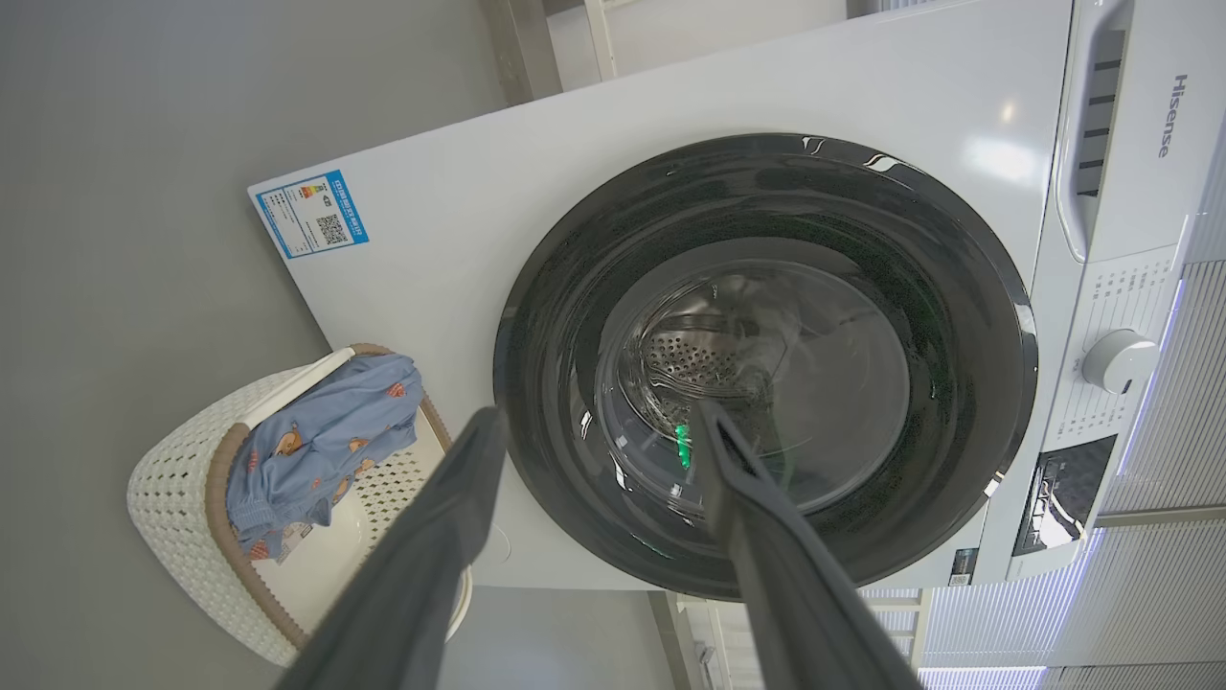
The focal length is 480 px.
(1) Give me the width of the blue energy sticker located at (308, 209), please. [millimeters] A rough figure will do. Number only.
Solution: 64
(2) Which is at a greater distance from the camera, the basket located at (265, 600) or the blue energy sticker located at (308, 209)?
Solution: blue energy sticker
